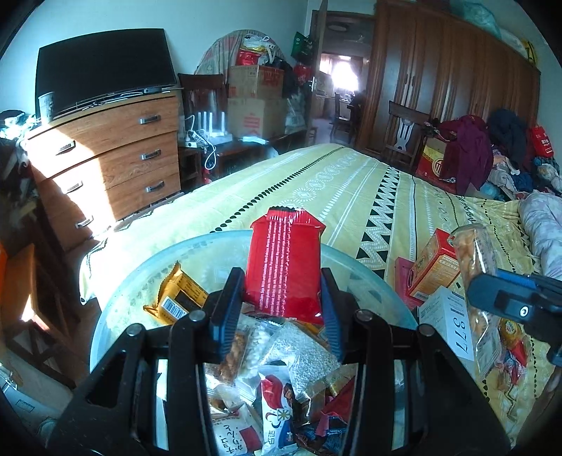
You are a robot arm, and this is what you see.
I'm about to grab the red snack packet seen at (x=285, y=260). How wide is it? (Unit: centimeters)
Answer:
My estimate is 3.7 centimeters.
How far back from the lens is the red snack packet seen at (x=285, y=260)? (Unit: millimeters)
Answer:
Estimated at 109 millimeters.
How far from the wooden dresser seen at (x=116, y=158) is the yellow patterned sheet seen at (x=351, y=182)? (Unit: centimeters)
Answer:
They're about 100.5 centimeters apart.
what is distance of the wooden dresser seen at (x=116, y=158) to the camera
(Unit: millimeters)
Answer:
It's 719 millimeters away.
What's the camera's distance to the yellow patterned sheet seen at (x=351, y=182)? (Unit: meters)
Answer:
Around 0.794 meters.
